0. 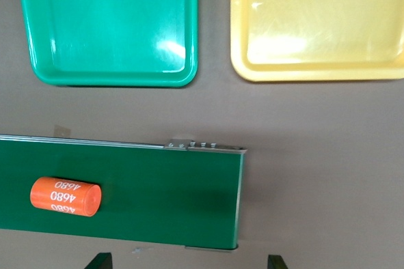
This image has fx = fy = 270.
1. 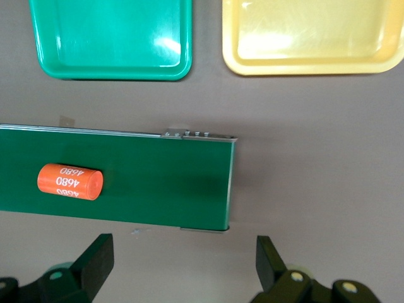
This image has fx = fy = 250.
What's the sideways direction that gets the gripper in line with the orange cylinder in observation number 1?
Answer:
left
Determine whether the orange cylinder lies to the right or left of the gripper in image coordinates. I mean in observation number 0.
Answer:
left
